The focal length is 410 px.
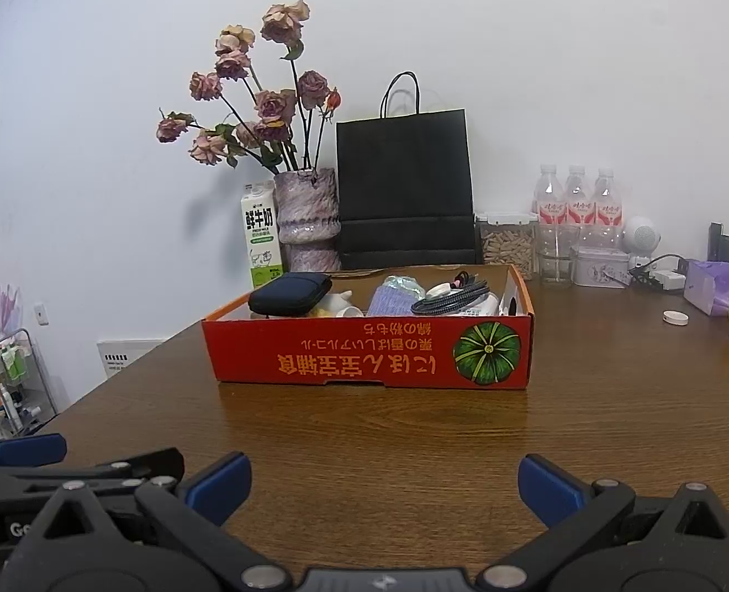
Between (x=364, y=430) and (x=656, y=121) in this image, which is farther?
(x=656, y=121)

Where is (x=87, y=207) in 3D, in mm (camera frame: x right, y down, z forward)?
(-925, -334, 1133)

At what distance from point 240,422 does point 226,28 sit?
2.356 ft

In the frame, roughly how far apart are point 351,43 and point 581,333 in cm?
77.6

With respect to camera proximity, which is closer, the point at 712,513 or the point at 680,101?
the point at 712,513

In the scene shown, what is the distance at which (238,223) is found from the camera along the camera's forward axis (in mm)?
1006

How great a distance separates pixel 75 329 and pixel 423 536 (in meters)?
1.59

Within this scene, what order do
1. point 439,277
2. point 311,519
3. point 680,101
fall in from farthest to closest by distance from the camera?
1. point 680,101
2. point 439,277
3. point 311,519

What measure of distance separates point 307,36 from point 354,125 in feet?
1.02

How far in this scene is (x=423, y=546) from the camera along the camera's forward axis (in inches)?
7.70

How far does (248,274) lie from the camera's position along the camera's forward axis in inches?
40.76

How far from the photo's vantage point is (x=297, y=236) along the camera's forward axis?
0.83 meters

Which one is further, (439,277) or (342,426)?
(439,277)

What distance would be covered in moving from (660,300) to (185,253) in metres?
1.13

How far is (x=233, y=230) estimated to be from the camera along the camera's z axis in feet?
3.33

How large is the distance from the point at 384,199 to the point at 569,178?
0.39 metres

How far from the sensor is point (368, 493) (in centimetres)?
24.6

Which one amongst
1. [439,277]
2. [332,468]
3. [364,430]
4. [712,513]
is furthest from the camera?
[439,277]

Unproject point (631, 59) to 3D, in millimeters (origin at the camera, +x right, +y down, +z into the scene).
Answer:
(562, -551, 651)

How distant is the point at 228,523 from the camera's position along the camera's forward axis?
225 millimetres

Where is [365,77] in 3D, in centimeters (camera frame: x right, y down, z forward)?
(-0.3, -49.4, 82.9)

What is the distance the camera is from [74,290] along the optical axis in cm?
124.7

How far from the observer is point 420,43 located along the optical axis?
2.551 ft
